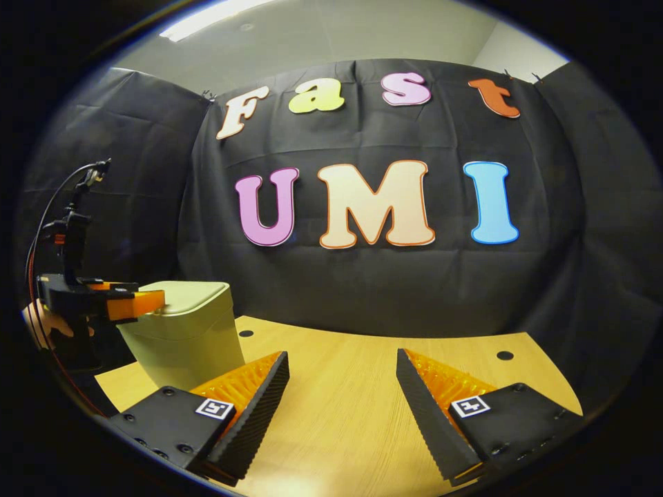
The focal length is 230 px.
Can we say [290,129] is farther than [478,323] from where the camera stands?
Yes

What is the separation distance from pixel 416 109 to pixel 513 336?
997mm

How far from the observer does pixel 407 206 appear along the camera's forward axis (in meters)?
0.646

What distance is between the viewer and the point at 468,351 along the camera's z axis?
0.511 meters

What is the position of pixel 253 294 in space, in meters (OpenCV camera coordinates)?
(-0.317, 0.209, 0.841)

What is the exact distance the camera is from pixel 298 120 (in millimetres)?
737

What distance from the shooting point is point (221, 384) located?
92 mm

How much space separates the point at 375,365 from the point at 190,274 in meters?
0.966

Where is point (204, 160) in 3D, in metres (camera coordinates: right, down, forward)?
(-0.636, -0.495, 0.880)

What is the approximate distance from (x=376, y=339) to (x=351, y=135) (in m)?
0.798

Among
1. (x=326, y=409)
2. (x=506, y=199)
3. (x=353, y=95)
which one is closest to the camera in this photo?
(x=326, y=409)

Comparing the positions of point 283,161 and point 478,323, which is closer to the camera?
point 478,323

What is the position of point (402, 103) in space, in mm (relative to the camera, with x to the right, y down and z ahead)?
(256, -624, 626)

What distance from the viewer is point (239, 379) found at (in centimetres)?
10.2

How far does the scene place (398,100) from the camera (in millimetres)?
630

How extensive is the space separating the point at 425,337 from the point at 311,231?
22.36 inches

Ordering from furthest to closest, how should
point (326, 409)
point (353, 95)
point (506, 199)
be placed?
1. point (353, 95)
2. point (506, 199)
3. point (326, 409)

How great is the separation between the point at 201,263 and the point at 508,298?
4.177 ft

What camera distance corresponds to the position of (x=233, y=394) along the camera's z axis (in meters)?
0.085

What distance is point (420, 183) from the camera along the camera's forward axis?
630mm

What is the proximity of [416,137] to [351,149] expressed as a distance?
23.1 centimetres

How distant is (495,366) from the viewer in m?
0.393

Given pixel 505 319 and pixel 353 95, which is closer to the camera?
pixel 505 319
